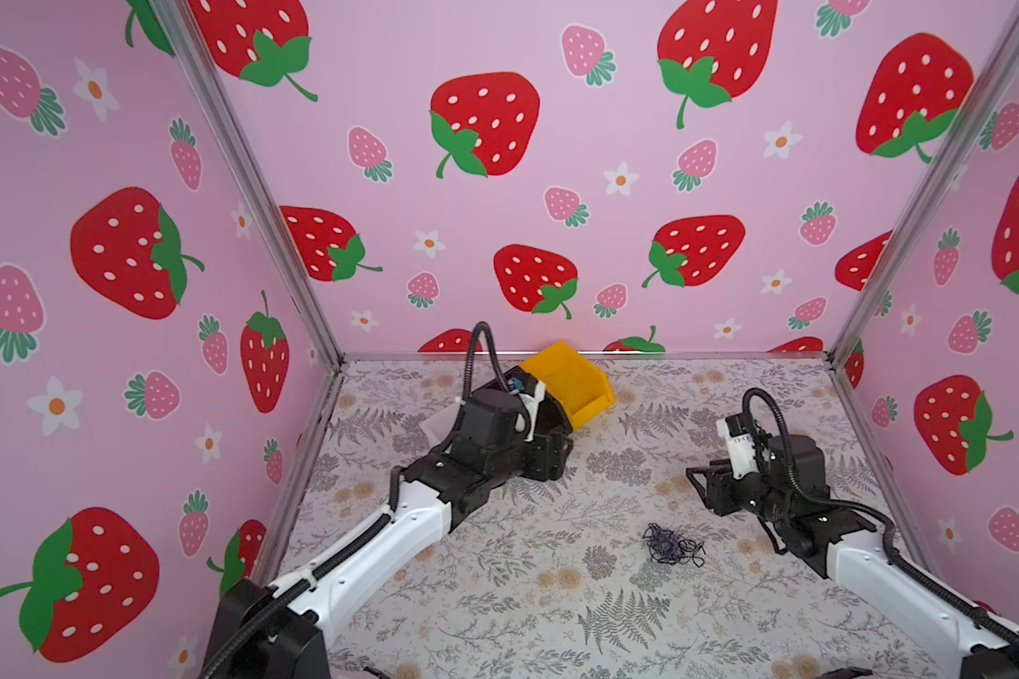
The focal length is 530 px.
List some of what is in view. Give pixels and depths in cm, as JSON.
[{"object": "yellow plastic bin", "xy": [585, 389], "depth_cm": 110.4}]
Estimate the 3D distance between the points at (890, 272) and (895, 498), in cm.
45.3
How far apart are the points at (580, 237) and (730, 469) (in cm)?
54.5
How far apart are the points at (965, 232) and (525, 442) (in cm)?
83.2
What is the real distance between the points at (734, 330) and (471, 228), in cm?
63.5
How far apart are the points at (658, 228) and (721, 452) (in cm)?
46.1
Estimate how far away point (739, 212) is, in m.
1.009
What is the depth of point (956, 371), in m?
0.904
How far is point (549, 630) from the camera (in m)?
0.849
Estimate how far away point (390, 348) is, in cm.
126.1
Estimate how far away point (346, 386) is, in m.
1.183
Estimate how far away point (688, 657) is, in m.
0.825
